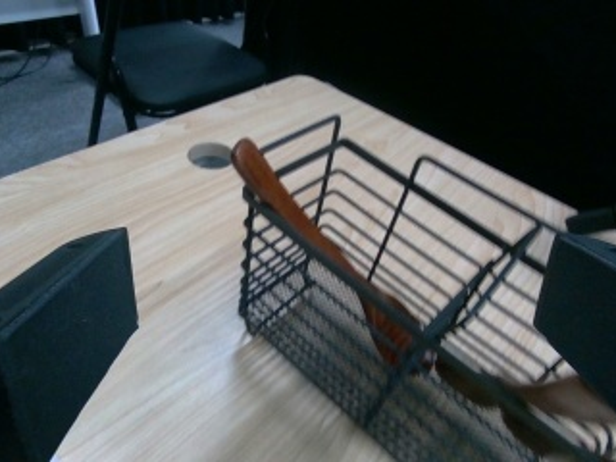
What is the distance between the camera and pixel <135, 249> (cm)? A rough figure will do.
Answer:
approximately 33 centimetres
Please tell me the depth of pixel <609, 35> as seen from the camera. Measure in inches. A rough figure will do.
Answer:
approximately 39 inches
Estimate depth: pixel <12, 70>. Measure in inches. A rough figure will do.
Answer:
approximately 64 inches
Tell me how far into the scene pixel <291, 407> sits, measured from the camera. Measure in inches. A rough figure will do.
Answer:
approximately 10 inches
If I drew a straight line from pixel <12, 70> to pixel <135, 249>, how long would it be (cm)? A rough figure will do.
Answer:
approximately 181 centimetres
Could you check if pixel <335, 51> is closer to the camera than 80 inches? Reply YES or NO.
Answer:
YES
